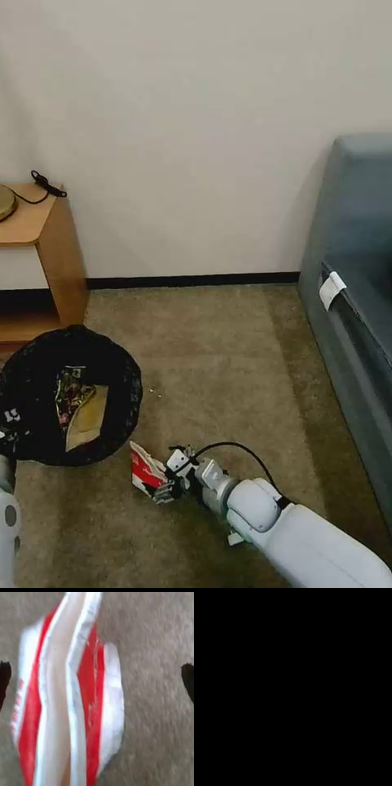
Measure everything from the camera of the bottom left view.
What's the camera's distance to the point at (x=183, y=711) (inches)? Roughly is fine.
7 in
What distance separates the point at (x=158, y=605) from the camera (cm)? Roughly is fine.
21 cm
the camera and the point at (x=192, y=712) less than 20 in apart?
yes
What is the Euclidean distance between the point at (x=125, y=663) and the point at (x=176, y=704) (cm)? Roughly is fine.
5 cm
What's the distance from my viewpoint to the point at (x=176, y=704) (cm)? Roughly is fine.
17 cm
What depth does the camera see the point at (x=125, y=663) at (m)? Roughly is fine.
0.18 m
